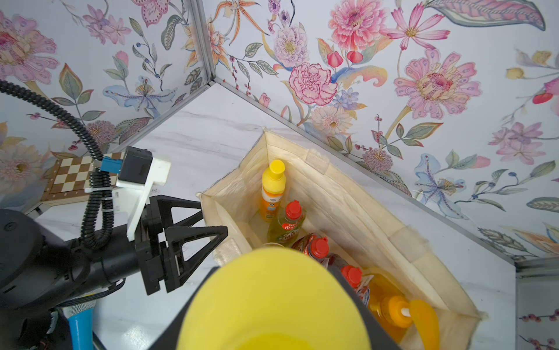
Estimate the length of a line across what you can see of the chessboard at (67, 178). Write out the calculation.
Real span: about 12.4 cm
Edges: (63, 204), (71, 157)
Span in pixels = sqrt((71 - 63)^2 + (204 - 157)^2) = 48 px
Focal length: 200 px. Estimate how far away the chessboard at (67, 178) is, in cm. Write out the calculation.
Distance = focal length * real span / span in pixels = 200 * 12.4 / 48 = 51.7 cm
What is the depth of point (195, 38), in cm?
70.0
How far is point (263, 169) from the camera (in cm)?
39.2
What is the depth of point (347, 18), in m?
0.43
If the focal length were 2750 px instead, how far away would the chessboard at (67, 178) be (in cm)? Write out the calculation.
Distance = focal length * real span / span in pixels = 2750 * 12.4 / 48 = 710.4 cm
